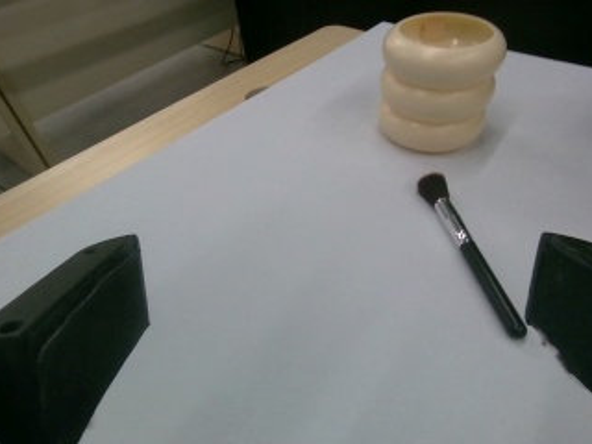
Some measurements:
Q1. what depth is pixel column 319, row 313 at
Roughly is fine. Tell me briefly.
A1. Roughly 27 cm from the viewpoint.

Q2. Depth difference? pixel column 271, row 206 vs. pixel column 398, row 407. Roughly is fine. Tell me briefly.
A2. Roughly 12 cm farther from the camera.

Q3. Give me the range from the camera to pixel column 546, row 289. Roughly is fine. Tell me briefly.
A3. 9 cm, roughly.

Q4. How far does pixel column 187, row 352 lie from the point of view of this shot? Roughly is fine. Tell me briefly.
A4. Close to 25 cm.

Q5. What's the camera's distance to pixel column 517, row 86? Roughly is fine. Tell me briefly.
A5. Pixel column 517, row 86 sits about 46 cm away.

Q6. How far off is pixel column 507, row 100 from whoever took this picture? Roughly is fine. Tell me briefly.
A6. The camera is 44 cm from pixel column 507, row 100.

